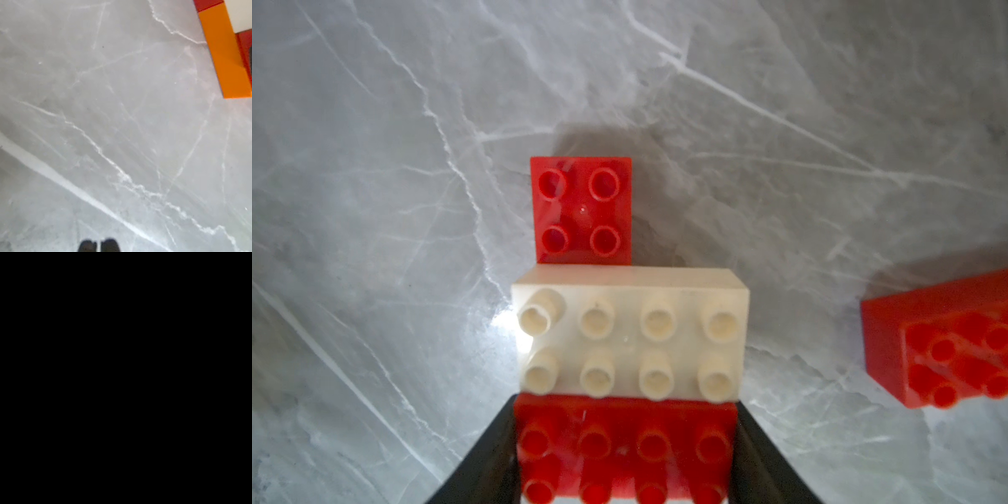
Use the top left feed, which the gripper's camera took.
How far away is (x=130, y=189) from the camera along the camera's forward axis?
15.9cm

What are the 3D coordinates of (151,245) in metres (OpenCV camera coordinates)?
(0.011, 0.051, 0.166)

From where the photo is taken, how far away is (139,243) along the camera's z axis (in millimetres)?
163

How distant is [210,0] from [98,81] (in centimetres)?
7.3

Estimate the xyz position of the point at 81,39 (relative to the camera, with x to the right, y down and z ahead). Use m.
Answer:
(-0.021, -0.037, 0.144)

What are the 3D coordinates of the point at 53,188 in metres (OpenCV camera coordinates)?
(-0.031, 0.023, 0.140)

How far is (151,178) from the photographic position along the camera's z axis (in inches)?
6.50

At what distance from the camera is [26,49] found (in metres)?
0.131

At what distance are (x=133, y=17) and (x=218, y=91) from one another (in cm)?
6.4

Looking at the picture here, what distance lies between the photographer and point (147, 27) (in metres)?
0.163

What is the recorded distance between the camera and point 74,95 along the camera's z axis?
0.471 feet

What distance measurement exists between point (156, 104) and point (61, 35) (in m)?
0.057

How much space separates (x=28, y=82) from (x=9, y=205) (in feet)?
0.152

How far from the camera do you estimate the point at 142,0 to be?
161 mm

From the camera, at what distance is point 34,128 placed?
135 millimetres

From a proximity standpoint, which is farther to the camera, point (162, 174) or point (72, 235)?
point (162, 174)

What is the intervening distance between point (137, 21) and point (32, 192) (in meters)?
0.089

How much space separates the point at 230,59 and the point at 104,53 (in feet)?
0.227

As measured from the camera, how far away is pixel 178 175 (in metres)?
0.174
